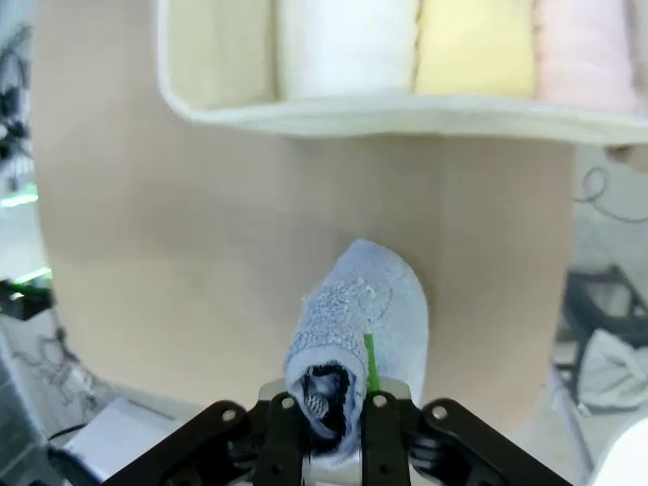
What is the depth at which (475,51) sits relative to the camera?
0.634 feet

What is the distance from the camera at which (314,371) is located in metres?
0.110

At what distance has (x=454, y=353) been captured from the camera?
0.325m

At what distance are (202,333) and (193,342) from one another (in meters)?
0.018

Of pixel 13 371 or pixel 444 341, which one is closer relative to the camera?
pixel 444 341

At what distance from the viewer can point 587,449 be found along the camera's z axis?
55.8cm

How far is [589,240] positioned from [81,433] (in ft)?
7.581

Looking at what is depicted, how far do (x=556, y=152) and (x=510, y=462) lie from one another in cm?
26.1

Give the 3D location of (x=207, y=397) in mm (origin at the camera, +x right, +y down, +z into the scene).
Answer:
(-137, 180, 415)

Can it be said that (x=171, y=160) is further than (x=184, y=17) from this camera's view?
Yes

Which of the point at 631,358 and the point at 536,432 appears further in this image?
the point at 536,432

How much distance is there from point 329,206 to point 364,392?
0.736 ft

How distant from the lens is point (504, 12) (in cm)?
18.2

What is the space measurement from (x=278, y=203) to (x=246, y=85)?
109 millimetres

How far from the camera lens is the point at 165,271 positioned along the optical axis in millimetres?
379

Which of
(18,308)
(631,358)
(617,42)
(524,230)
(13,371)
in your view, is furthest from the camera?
(13,371)

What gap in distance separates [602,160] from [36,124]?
1.376 meters

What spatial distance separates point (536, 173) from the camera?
268 mm

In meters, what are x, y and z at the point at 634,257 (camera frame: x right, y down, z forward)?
(1.056, 0.039, 1.012)

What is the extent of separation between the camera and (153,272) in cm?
38.3

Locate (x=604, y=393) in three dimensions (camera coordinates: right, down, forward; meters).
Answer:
(0.665, 0.350, 0.691)

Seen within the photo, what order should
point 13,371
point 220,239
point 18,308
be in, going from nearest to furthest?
point 220,239 < point 18,308 < point 13,371

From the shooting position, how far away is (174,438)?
0.285 ft
